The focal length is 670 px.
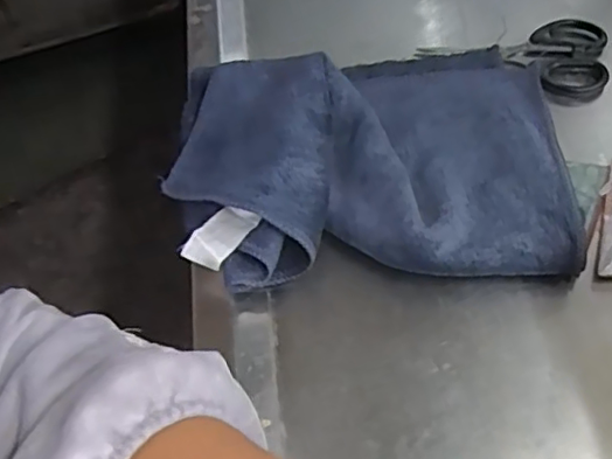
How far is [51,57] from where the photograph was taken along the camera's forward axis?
5.078ft

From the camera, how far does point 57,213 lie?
4.149 feet

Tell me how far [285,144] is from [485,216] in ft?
0.408

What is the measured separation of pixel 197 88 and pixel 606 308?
0.295m

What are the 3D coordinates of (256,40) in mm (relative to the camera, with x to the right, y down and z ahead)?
(-38, -151, 545)

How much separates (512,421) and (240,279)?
0.539ft

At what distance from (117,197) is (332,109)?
0.873 meters

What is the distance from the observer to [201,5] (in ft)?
1.769

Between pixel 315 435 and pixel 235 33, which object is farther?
pixel 235 33

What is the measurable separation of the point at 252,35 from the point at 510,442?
37.1 cm

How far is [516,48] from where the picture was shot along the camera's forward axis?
470 mm

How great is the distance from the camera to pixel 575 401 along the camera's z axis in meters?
0.326

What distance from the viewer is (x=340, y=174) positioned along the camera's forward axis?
15.84 inches

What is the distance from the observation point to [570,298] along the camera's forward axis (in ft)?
1.177

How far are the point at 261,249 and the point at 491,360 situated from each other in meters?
0.139

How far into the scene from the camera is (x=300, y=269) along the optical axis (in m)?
0.386

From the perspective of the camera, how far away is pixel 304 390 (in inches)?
13.74

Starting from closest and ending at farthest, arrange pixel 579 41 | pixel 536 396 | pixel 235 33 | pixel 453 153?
pixel 536 396
pixel 453 153
pixel 579 41
pixel 235 33

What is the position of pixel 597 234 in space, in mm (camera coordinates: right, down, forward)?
(171, 3, 375)

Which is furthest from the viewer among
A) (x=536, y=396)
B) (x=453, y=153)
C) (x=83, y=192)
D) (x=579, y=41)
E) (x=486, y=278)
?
(x=83, y=192)

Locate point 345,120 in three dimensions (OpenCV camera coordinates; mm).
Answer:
(25, -67, 413)

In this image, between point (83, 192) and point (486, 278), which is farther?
point (83, 192)

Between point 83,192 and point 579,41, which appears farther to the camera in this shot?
point 83,192
